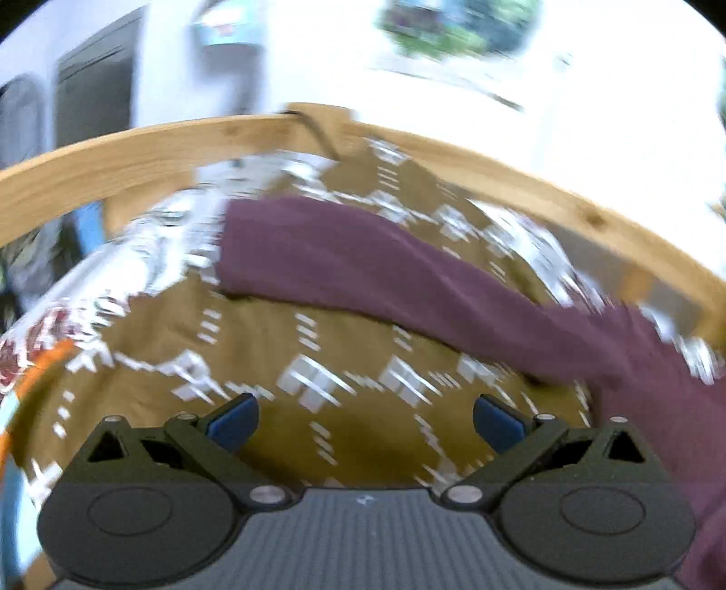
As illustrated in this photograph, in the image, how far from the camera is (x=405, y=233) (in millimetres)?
275

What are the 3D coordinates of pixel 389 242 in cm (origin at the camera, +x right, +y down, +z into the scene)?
(1.7, -5.6, 25.2)

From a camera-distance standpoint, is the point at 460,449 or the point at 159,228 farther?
the point at 159,228

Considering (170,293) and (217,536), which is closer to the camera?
(217,536)

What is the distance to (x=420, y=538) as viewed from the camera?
4.7 centimetres

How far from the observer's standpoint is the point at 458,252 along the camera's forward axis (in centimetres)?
31.5

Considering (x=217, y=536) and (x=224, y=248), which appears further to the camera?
(x=224, y=248)

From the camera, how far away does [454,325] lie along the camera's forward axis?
10.32 inches

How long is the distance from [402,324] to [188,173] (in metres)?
0.27

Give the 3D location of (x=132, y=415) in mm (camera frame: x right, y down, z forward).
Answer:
(-119, 51, 135)

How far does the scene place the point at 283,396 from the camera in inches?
7.42

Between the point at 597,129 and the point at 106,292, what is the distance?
2.000ft

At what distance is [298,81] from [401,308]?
502 mm

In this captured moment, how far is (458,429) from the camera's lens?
0.718 ft

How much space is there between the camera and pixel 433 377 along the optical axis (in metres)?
0.24

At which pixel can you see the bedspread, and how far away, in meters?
(282,336), 0.203 meters

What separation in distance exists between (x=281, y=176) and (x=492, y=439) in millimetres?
269

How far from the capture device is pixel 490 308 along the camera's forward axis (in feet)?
0.93
